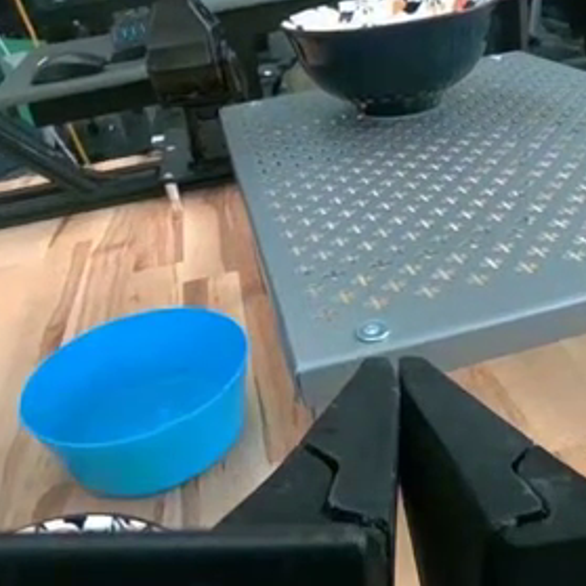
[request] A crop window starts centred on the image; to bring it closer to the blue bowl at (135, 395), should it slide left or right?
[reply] left
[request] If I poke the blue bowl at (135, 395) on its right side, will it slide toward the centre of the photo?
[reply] no
